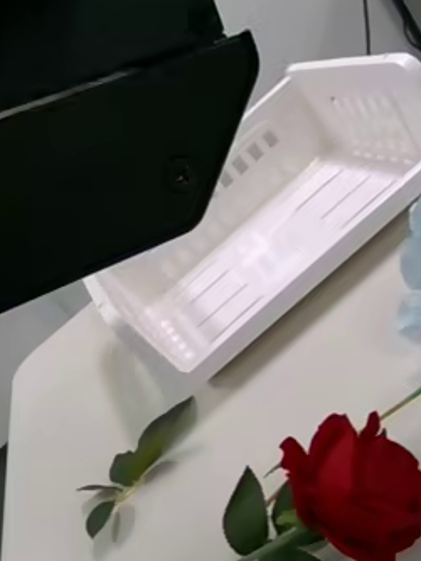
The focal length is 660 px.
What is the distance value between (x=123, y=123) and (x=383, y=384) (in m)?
0.451

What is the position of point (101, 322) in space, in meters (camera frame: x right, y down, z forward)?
(-0.155, 0.060, 0.935)

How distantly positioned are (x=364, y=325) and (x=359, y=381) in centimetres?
6.3

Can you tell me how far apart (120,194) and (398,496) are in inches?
13.20

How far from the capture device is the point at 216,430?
575mm

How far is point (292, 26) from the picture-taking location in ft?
7.526

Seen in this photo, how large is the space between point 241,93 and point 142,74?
0.038ft

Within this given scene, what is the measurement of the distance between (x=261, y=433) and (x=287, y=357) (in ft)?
0.277

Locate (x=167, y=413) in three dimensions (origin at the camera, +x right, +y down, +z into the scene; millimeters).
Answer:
(-42, 129, 635)

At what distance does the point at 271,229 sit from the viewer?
0.789 meters

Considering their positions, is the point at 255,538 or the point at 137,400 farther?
the point at 137,400

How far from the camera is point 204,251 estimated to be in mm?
837

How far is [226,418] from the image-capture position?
579 mm

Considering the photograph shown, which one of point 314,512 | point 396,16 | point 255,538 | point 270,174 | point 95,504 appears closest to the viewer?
point 314,512

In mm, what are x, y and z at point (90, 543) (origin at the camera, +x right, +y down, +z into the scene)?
(-105, 229, 562)

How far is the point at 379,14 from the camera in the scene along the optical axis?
239.1 centimetres

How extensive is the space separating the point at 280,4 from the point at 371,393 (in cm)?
202.7

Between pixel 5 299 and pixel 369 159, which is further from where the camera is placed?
pixel 369 159

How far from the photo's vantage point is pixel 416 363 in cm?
49.0

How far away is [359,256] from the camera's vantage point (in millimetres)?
647

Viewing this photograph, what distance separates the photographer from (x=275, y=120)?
0.825 m

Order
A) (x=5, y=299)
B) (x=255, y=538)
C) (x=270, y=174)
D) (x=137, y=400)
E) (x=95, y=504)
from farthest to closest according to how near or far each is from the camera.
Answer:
1. (x=270, y=174)
2. (x=137, y=400)
3. (x=95, y=504)
4. (x=255, y=538)
5. (x=5, y=299)
